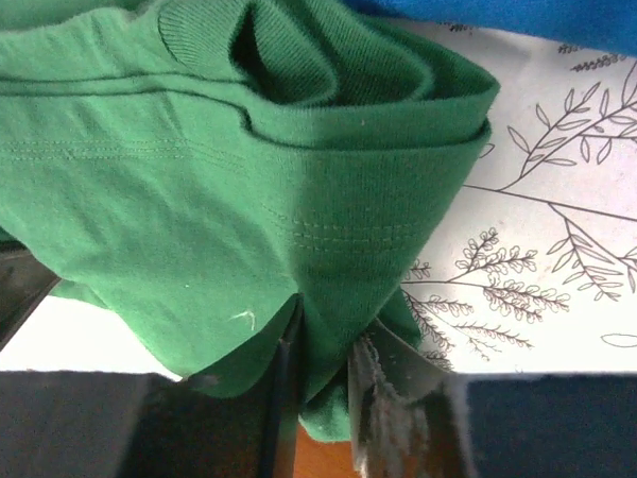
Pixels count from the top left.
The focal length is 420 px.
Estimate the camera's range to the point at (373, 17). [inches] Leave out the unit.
4.2
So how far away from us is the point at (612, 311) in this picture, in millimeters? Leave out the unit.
118
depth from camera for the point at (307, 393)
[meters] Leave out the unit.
0.121
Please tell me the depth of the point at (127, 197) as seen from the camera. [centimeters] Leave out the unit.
16.1
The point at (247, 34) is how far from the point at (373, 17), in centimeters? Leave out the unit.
3.3
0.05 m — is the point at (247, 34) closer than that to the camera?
no
